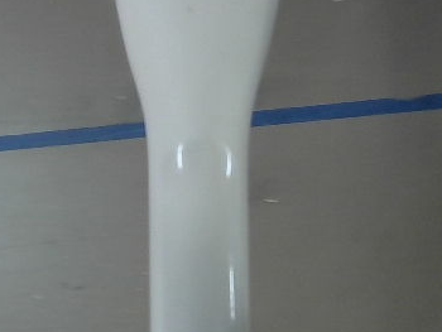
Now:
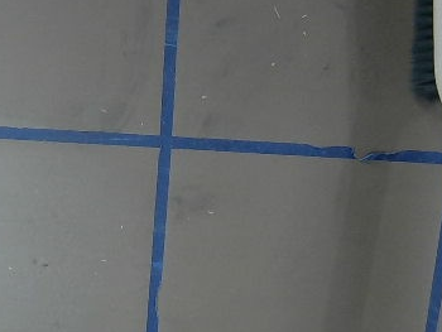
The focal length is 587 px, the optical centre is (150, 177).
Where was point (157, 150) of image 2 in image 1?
hidden
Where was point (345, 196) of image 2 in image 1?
out of view
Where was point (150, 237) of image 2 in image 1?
hidden
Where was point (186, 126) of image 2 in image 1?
hidden
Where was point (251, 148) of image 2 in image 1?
[317, 115]
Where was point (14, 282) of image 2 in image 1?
[46, 311]
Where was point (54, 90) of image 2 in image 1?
[52, 80]
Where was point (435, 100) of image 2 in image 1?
out of view
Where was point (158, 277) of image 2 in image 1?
hidden
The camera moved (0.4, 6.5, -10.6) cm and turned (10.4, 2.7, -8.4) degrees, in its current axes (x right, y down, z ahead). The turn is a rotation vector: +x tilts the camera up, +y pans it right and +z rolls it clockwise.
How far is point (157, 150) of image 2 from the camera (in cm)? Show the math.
In image 1: hidden, so can't triangulate
Estimated depth ≈ 47.1 cm
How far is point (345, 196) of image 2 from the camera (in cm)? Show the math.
In image 1: out of view, so can't triangulate
Estimated depth ≈ 47.7 cm
